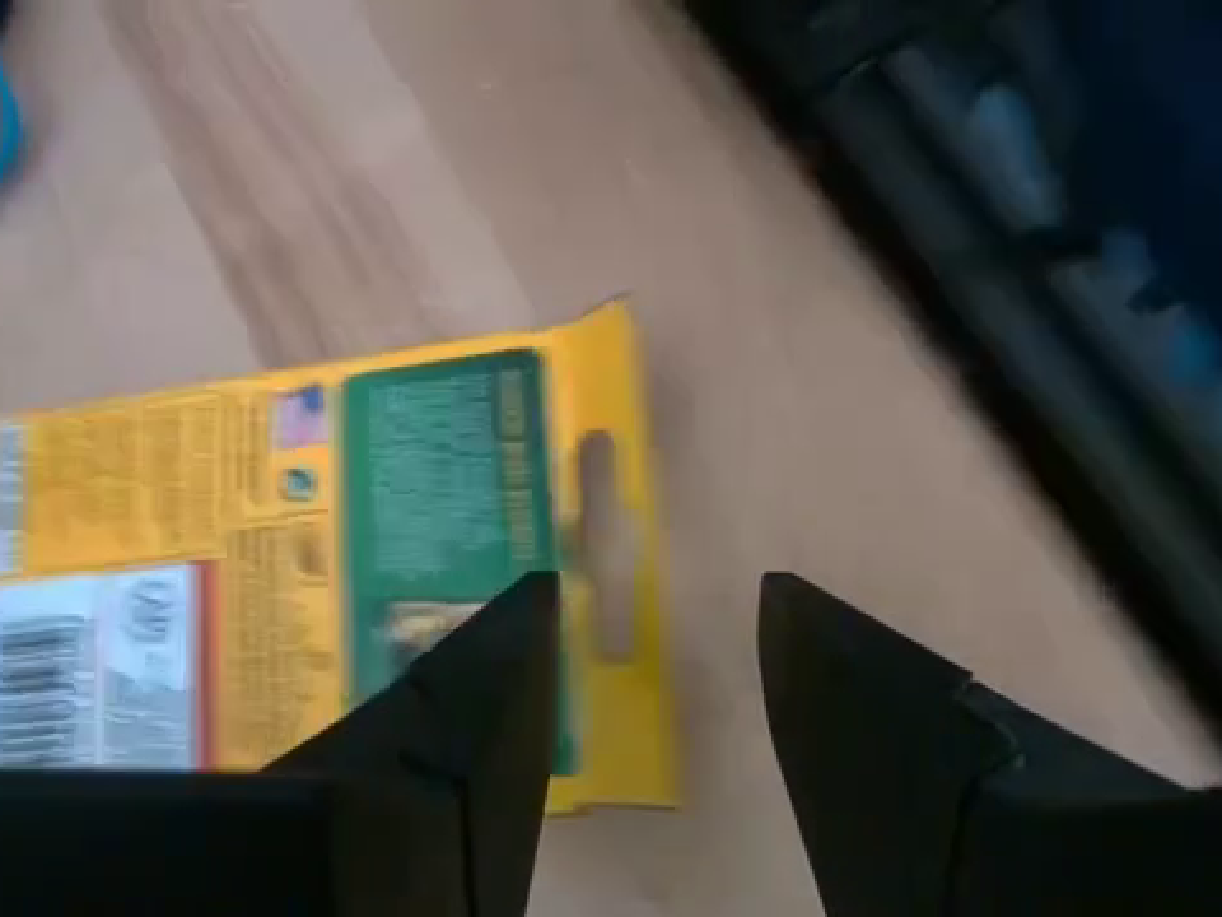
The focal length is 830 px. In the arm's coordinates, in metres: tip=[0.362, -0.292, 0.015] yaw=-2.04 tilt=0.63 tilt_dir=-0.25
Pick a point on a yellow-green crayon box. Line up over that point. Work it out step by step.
Yellow-green crayon box: pixel (253, 531)
Spot straight below the gripper: (658, 612)
Offset right in the image ≈ -0.062 m
Offset up in the image ≈ 0.014 m
Image right, in the arm's axes = (cos(yaw), sin(yaw)) = (cos(-2.04), sin(-2.04)) = (-0.452, -0.892)
Image up, in the arm's axes = (-sin(yaw), cos(yaw)) = (0.892, -0.452)
Move = offset right · image right + offset up · image up = -0.062 · (-0.452, -0.892) + 0.014 · (0.892, -0.452) = (0.041, 0.049) m
New position = tip + move = (0.362, -0.292) + (0.041, 0.049) = (0.403, -0.243) m
Length of the move = √(0.041² + 0.049²) = 0.064 m
Already lined up (within 0.02 m)? 0.064 ≥ 0.02, so no
